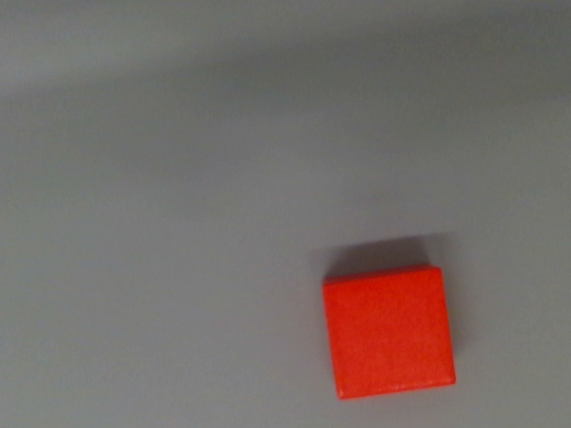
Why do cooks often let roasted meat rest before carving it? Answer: Resting helps the meat keep more of its juices when it is cut.
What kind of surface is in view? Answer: A plain, smooth grey surface
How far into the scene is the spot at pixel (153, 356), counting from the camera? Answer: 27.8 centimeters
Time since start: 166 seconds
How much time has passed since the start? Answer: 166 seconds have passed since the start.
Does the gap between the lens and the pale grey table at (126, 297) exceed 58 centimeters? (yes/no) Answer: no
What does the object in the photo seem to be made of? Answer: It looks like painted wood, though it could be plastic.
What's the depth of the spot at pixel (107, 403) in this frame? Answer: 27.8 centimeters
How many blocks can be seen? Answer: Just one
